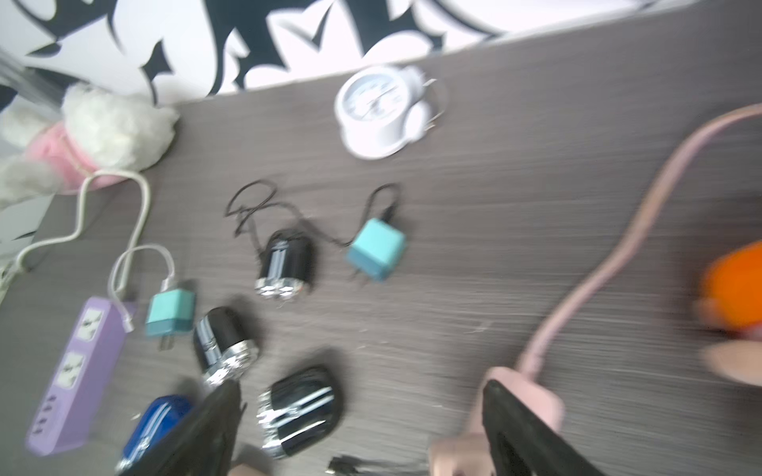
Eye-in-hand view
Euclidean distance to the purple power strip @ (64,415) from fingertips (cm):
42
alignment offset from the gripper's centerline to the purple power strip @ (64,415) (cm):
34 left, 21 down
